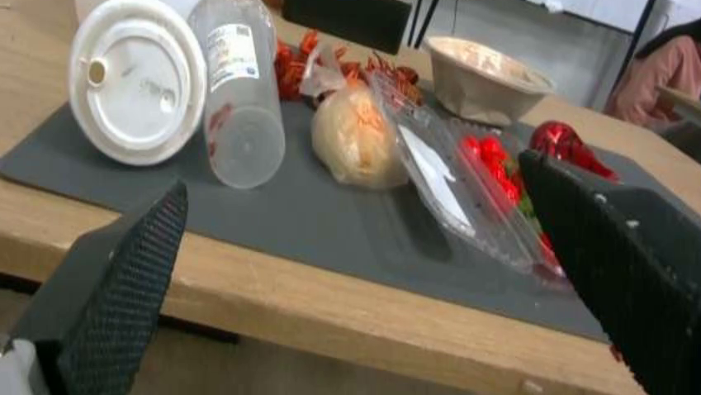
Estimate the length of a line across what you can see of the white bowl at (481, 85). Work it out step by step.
Physical size ≈ 13.7 cm
Opposite edges: (432, 63), (531, 107)
Size in pixels = √((531 - 432)² + (107 - 63)²) = 108 px
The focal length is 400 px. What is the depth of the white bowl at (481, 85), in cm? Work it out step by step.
Distance from the camera = focal length × physical size / size in pixels = 400 × 13.7 / 108 = 50.7 cm
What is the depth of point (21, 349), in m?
0.065
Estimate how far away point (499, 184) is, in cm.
37.2
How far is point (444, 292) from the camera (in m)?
0.268
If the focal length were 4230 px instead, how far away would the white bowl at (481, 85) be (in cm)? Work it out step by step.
Distance from the camera = focal length × physical size / size in pixels = 4230 × 13.7 / 108 = 536.6 cm
